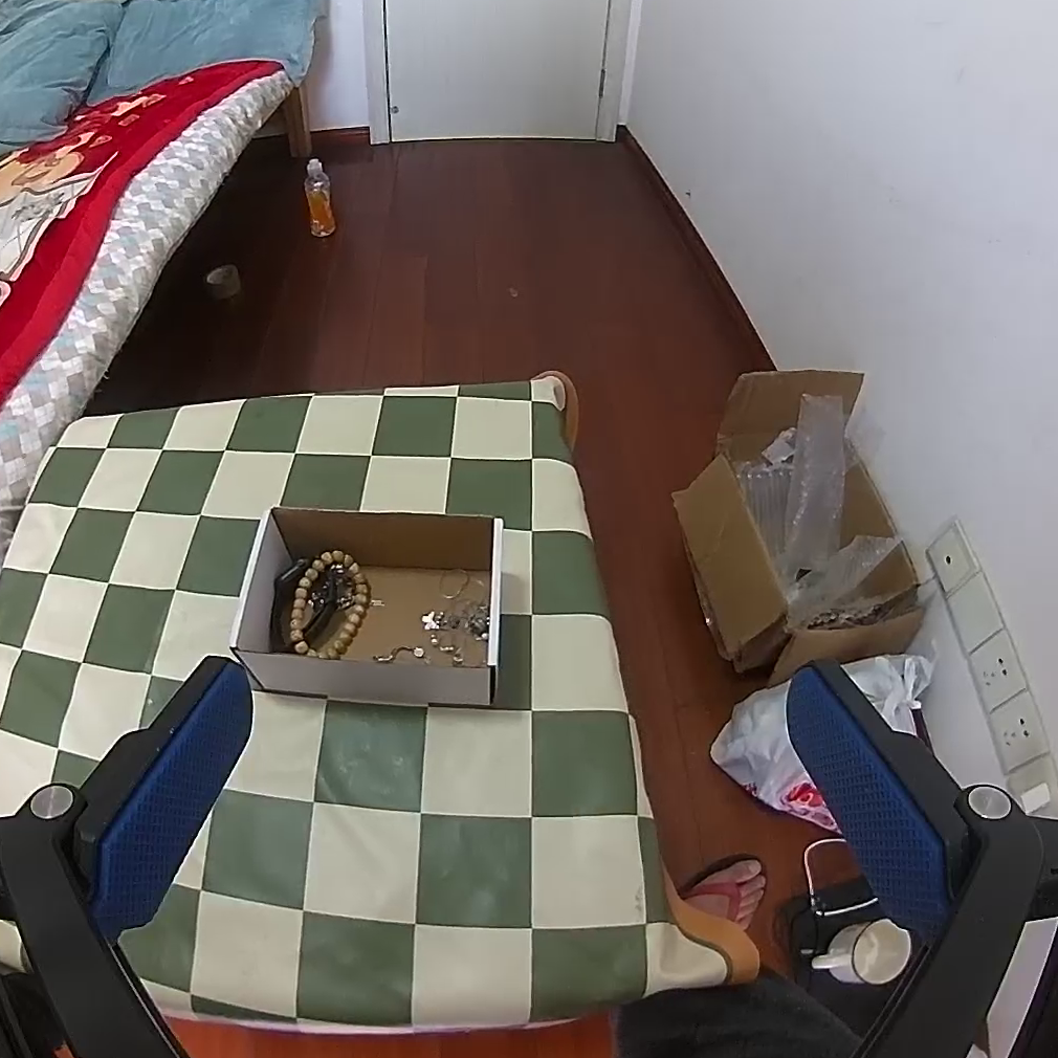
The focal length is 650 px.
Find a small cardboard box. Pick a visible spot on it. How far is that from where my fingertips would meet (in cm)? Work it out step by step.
Where the fingertips would meet: pixel (523, 655), depth ≈ 12.9 cm
Small cardboard box: pixel (409, 553), depth ≈ 50.2 cm
Forward = object depth − fingertip depth = 50.2 − 12.9 = 37.3 cm
Right of the fingertips ≈ -8.7 cm
Down from the fingertips ≈ 2.3 cm
Straight-line distance = √(forward² + right² + down²) = √(37.3² + (-8.7)² + 2.3²) = 38.4 cm
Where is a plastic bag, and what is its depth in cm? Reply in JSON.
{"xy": [822, 454], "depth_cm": 93.8}
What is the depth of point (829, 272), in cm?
102.8
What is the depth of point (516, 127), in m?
2.195
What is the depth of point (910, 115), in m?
0.717
